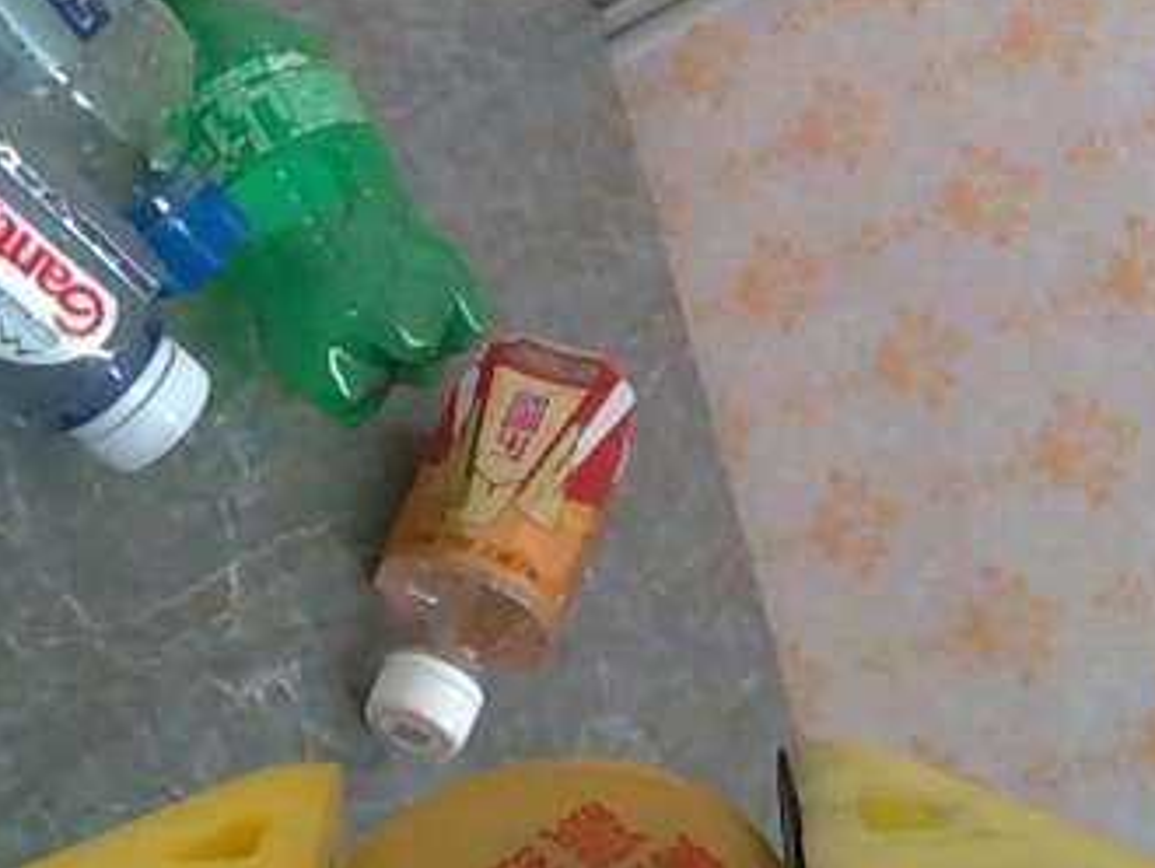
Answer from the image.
- Should I tell a person facing the camera to turn to their right from the blue cap at [197, 229] to find the white cap at [421, 708]?
- no
- If you rotated this photo by 180 degrees, would the blue cap at [197, 229] be the lower of the two, compared with the white cap at [421, 708]?
- yes
- Which way, left or right in the image, would the blue cap at [197, 229] be shoved if the white cap at [421, 708] were pushed straight into it?
- left
